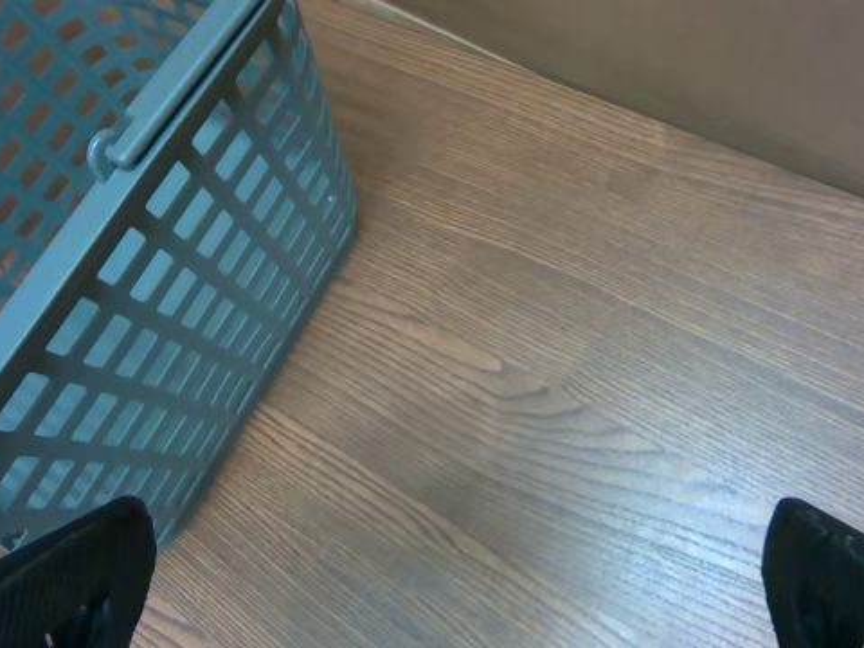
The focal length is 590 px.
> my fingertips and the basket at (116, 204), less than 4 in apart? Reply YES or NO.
NO.
